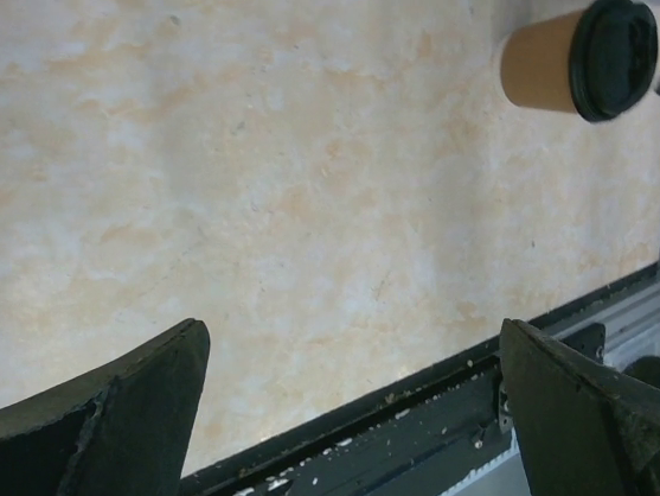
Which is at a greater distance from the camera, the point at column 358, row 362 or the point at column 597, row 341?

The point at column 597, row 341

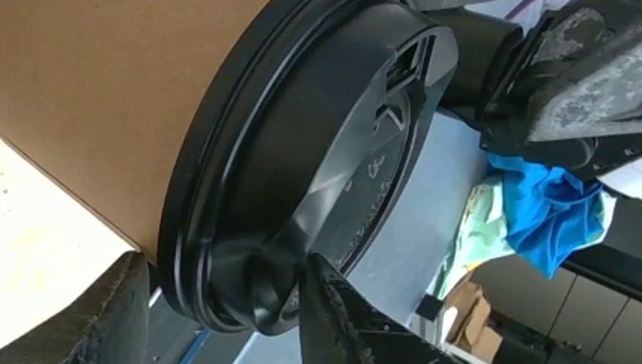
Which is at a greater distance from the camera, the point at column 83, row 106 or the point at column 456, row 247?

The point at column 456, row 247

